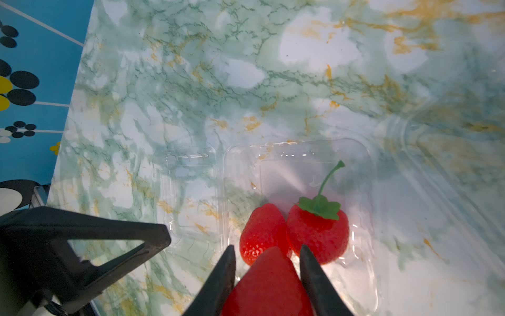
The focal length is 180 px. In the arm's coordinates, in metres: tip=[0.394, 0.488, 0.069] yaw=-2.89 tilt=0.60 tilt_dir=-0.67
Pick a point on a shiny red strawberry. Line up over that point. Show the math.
Shiny red strawberry: at (269, 287)
Going straight down, the gripper lands at: (263, 255)
Offset right in the picture ≈ 0.011 m
Offset up in the picture ≈ 0.000 m
Picture right, in the arm's axes = (cos(yaw), sin(yaw)) = (cos(-2.89), sin(-2.89)) = (-0.969, -0.249)
Picture up, in the arm's axes = (-sin(yaw), cos(yaw)) = (0.249, -0.969)
Move = offset right * picture right + offset up * picture up = 0.011 * (-0.969, -0.249) + 0.000 * (0.249, -0.969) = (-0.011, -0.003) m
New position = tip + move = (0.394, 0.488) + (-0.011, -0.003) = (0.383, 0.485) m
Distance to move = sqrt((-0.011)^2 + (-0.003)^2) = 0.011 m
Lined up before the move (within 0.02 m)? 0.011 < 0.02, so yes
